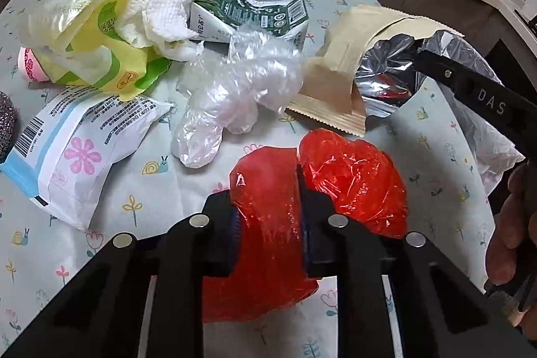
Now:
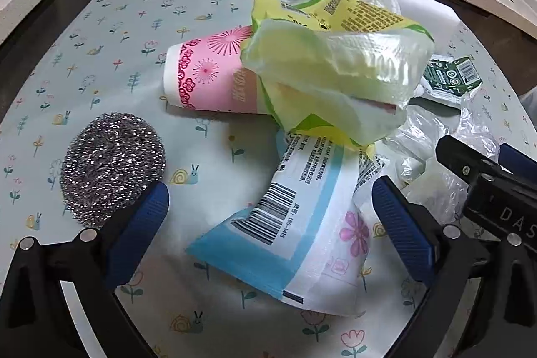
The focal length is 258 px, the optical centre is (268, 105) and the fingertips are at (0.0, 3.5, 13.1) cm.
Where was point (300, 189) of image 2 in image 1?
[46, 119]
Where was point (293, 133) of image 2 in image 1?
[63, 84]
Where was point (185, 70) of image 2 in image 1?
[28, 54]
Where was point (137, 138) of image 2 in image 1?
out of view
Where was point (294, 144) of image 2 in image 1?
[60, 91]
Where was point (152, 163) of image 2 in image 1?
out of view
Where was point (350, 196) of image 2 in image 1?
[76, 125]
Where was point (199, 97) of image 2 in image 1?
[37, 72]
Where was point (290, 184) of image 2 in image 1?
[42, 117]
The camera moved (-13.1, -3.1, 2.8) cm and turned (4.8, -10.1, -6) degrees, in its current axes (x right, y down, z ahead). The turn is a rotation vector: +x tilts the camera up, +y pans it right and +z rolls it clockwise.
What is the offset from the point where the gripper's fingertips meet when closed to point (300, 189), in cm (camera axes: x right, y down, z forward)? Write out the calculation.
Match in image 1: (46, 119)
Lens distortion: too large to triangulate
Depth by eye ≈ 11.0 cm
Right of the camera = (x − centre x) × depth ÷ focal length = (300 − 268) × 11.0 ÷ 258 = 1.4 cm
Down from the camera = (y − centre y) × depth ÷ focal length = (189 − 105) × 11.0 ÷ 258 = 3.6 cm
Offset = (right, down, depth) − fingertips = (1.4, 3.6, 11.0) − (0.0, 3.5, 13.1) = (1.4, 0.1, -2.1) cm
Between the fingers? yes
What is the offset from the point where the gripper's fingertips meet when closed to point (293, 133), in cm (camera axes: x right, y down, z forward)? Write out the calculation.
Match in image 1: (63, 84)
Lens distortion: too large to triangulate
Depth by eye ≈ 13.6 cm
Right of the camera = (x − centre x) × depth ÷ focal length = (293 − 268) × 13.6 ÷ 258 = 1.3 cm
Down from the camera = (y − centre y) × depth ÷ focal length = (133 − 105) × 13.6 ÷ 258 = 1.5 cm
Offset = (right, down, depth) − fingertips = (1.3, 1.5, 13.6) − (0.0, 3.5, 13.1) = (1.3, -2.0, 0.5) cm
Between the fingers? maybe
